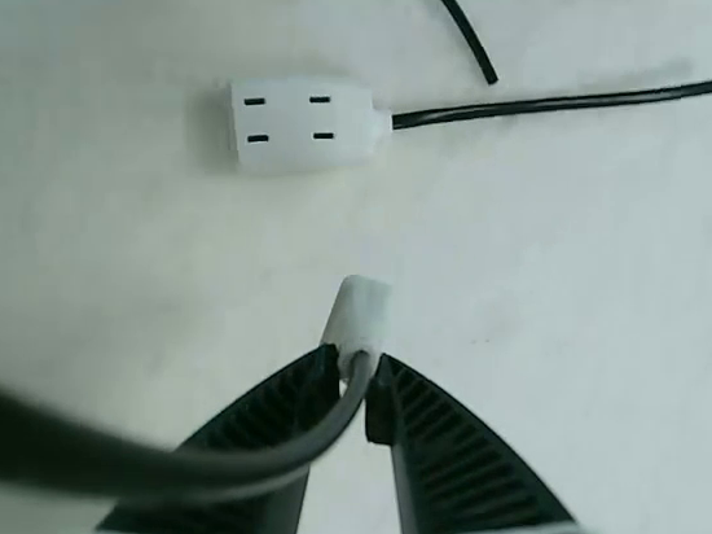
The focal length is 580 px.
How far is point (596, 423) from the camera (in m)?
0.246
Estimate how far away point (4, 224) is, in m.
0.207
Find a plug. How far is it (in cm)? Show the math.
Position in the image: (294, 123)
Endpoints: (231, 128), (390, 117)
Size in the image = sqrt((390 - 231)^2 + (128 - 117)^2) = 159 px
Real size ≈ 5.9 cm
Depth = focal length * real size / size in the image = 580 * 5.9 / 159 = 21.5 cm
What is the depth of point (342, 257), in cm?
22.5
